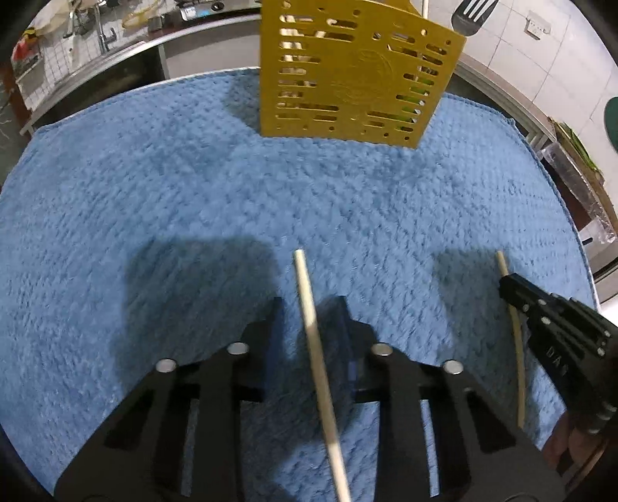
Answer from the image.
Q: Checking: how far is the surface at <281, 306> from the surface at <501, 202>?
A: 0.246 m.
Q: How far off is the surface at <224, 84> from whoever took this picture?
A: 0.232 m.
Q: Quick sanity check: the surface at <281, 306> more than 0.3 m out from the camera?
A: No.
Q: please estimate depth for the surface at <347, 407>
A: 0.101 m.
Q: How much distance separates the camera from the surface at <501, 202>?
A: 0.191 m.
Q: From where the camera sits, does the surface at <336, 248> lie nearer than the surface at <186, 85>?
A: Yes.
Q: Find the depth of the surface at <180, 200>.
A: 0.148 m.
